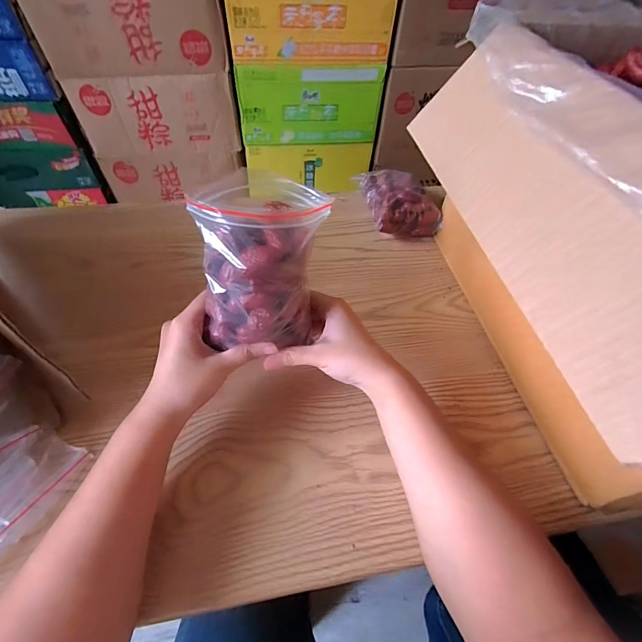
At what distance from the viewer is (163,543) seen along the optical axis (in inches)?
12.12

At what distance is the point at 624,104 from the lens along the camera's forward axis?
249 mm

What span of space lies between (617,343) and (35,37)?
1.226 meters

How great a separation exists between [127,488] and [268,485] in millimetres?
128

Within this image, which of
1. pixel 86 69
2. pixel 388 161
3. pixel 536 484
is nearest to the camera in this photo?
pixel 536 484

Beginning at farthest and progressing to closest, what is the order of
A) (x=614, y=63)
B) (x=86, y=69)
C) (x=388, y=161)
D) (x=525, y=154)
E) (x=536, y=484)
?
(x=388, y=161) > (x=86, y=69) > (x=614, y=63) > (x=536, y=484) > (x=525, y=154)

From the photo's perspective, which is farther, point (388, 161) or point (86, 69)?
point (388, 161)

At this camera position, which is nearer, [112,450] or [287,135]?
[112,450]

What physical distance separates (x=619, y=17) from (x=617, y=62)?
0.046m

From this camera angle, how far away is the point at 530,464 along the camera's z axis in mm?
365

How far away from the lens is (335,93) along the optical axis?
3.156ft

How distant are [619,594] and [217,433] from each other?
102.8cm

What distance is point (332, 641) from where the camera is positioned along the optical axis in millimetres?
827

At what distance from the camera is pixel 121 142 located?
97.7cm

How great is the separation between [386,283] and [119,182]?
3.293 ft

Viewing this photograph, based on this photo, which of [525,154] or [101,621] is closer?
[101,621]

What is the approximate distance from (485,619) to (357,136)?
1109 millimetres

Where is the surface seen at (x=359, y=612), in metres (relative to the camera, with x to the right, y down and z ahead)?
(0.093, 0.713, 0.844)

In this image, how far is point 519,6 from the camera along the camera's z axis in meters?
0.410

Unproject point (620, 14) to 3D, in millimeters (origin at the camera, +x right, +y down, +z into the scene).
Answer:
(359, -368, 414)

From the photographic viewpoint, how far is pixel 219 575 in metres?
0.297

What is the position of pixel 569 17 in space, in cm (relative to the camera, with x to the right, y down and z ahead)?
(29.8, -36.4, 41.3)

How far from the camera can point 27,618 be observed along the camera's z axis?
0.225 metres
